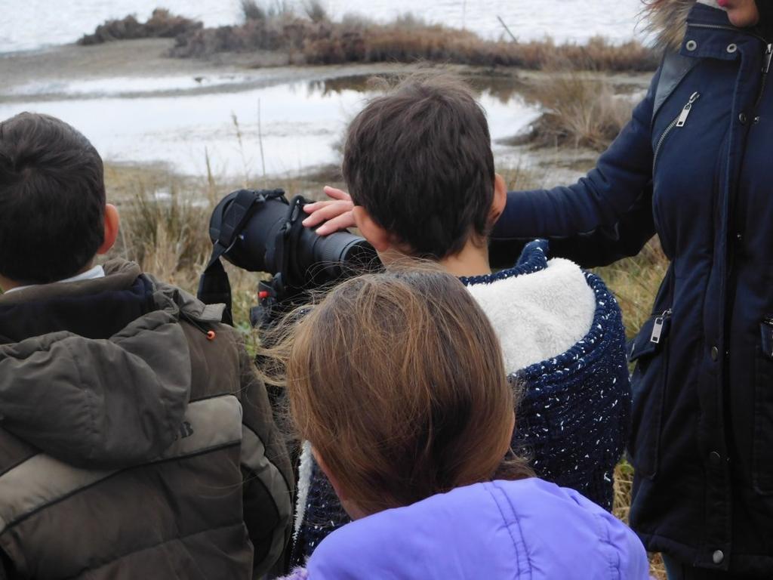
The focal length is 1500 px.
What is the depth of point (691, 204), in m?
1.962
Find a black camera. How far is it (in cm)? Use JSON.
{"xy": [278, 253], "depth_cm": 201.8}
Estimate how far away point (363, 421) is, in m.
1.441
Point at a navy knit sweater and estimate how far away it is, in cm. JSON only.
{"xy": [546, 413], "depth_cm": 164.9}
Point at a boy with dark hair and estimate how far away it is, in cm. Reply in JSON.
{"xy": [522, 301], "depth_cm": 168.0}
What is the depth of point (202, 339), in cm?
182.6
